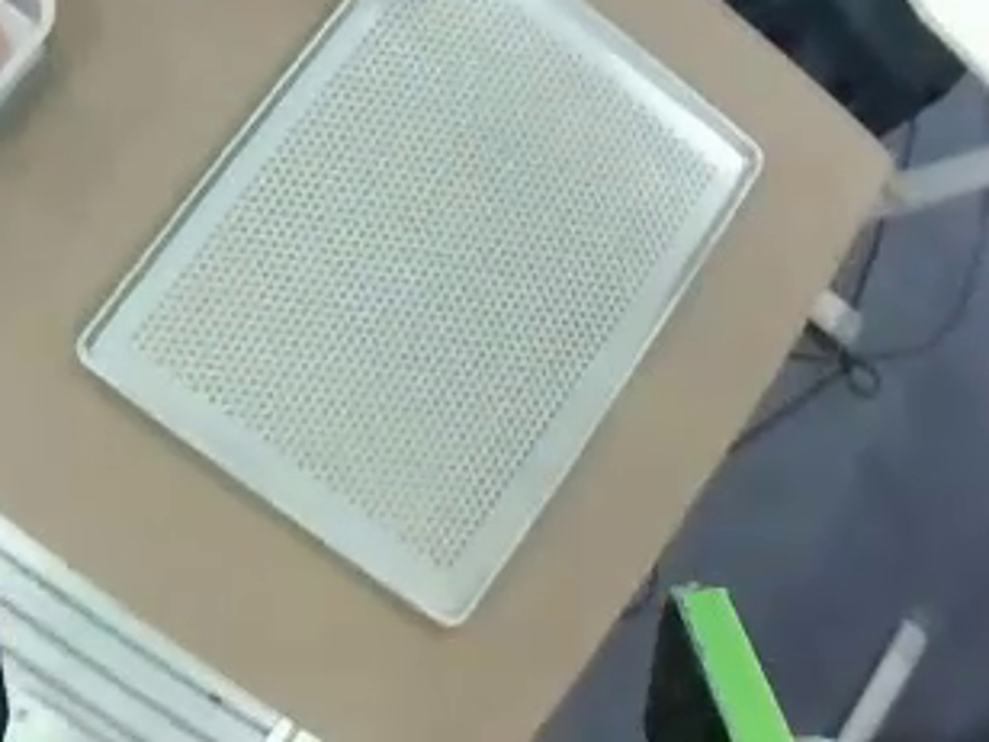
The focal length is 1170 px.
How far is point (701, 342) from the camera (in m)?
0.79
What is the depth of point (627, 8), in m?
0.81
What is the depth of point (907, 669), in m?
1.69
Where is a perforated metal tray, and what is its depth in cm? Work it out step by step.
Location: (393, 316)
Edges: (261, 493), (617, 29)
Span in the image = sqrt((617 - 261)^2 + (493 - 29)^2) = 585 px
True span: about 40.6 cm
Distance from the camera = focal length * true span / span in the image = 1170 * 40.6 / 585 = 81.2 cm
